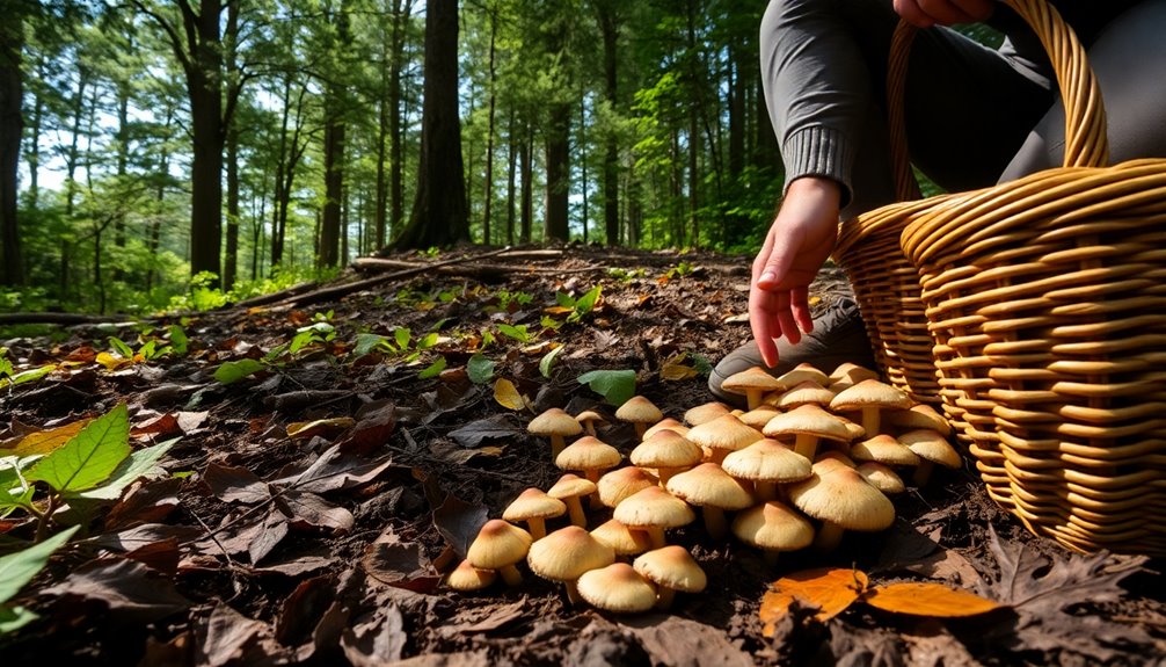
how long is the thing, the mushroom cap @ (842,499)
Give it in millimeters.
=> That's around 65 mm.
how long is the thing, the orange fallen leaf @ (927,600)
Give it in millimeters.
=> That's around 70 mm.
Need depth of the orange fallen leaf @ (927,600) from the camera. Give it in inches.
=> About 13.3 in from the camera.
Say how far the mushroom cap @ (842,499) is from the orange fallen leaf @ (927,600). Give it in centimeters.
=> Looks like 7.1 cm.
